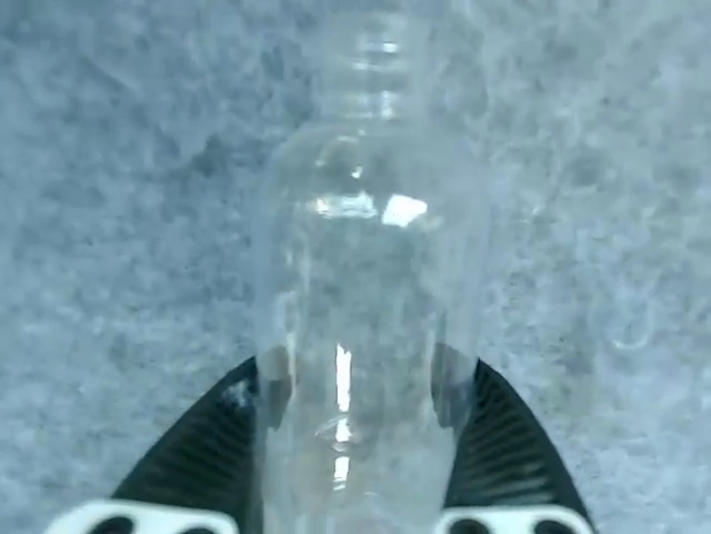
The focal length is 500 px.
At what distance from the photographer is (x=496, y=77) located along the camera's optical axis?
9.8cm

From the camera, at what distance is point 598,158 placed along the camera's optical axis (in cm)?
10.4

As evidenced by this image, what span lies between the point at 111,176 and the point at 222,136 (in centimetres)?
2.6

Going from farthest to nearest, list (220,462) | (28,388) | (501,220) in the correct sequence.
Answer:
1. (28,388)
2. (501,220)
3. (220,462)

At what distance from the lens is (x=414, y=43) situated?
0.316 ft

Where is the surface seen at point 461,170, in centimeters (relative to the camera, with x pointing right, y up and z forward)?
(2.0, 2.0, 10.5)

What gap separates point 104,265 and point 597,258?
0.368 feet

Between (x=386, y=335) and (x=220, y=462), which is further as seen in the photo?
(x=386, y=335)

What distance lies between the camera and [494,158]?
0.342ft

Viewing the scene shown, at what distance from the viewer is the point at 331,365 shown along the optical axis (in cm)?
11.6

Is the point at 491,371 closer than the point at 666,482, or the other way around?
the point at 491,371

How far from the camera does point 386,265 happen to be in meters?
0.107

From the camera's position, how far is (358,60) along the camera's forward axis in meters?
0.097

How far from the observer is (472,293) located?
11.4 centimetres

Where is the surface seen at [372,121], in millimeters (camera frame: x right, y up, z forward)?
(1, 30, 102)

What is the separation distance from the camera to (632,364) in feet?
0.405

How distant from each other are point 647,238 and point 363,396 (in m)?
0.073

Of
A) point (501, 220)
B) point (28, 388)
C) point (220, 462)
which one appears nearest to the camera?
point (220, 462)

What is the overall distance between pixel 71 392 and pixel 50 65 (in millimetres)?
81

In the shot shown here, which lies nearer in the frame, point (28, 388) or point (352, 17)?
point (352, 17)

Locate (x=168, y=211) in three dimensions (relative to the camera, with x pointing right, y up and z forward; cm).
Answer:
(-4.4, 1.2, 11.1)

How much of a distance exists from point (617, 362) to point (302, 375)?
0.251 ft

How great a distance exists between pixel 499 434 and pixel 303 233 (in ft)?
0.185
